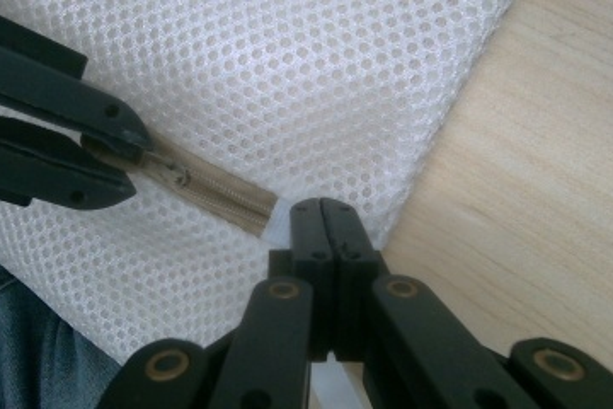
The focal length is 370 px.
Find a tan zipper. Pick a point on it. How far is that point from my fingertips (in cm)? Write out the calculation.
Where the fingertips would meet: at (314, 225), depth ≈ 11.2 cm
Tan zipper: at (211, 188), depth ≈ 11.9 cm
Ahead = object depth - fingertip depth = 11.9 - 11.2 = 0.7 cm
Right of the fingertips ≈ -3.2 cm
Down from the fingertips ≈ -1.2 cm
Straight-line distance = √(ahead² + right² + down²) = √(0.7² + (-3.2)² + (-1.2)²) = 3.5 cm
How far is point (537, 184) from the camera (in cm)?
9.9
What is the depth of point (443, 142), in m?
0.10
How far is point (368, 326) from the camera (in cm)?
7.0
